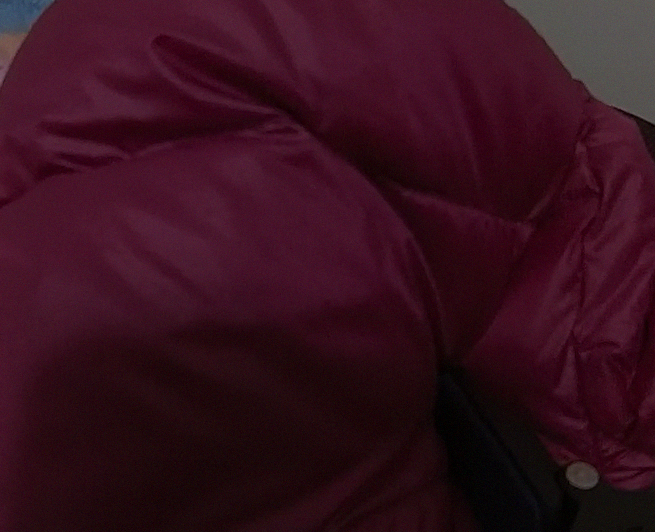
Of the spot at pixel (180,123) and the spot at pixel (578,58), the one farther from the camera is the spot at pixel (578,58).
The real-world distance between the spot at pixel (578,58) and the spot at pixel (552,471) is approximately 92 cm.
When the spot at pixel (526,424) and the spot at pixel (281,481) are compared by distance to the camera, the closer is the spot at pixel (281,481).
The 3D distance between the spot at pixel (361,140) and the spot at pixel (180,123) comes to 3 cm.
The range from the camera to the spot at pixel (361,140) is 8 cm.
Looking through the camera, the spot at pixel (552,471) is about 8 cm away.
